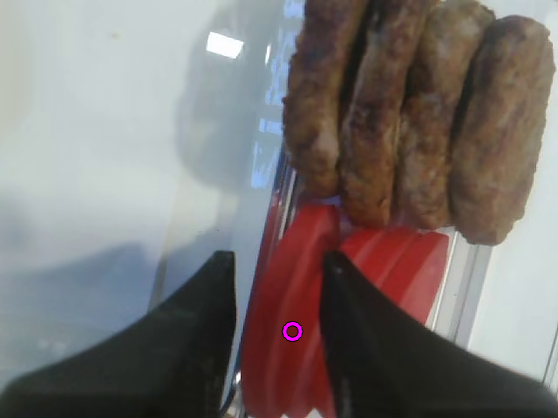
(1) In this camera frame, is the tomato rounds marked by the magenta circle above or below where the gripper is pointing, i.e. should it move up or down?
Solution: down
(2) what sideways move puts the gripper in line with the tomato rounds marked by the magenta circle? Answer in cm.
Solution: 0.4 right
